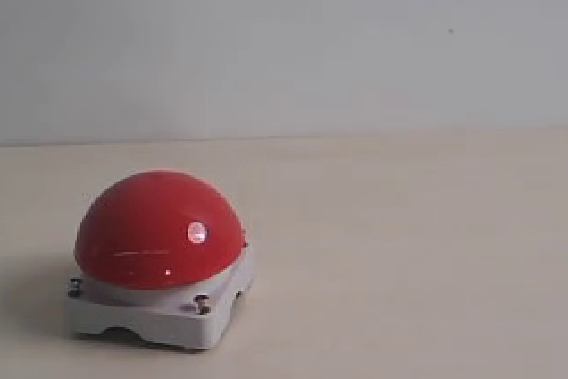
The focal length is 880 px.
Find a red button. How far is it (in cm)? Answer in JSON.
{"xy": [161, 229], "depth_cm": 44.4}
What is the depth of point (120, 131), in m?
0.693
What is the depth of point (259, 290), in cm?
50.3
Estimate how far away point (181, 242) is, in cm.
44.5
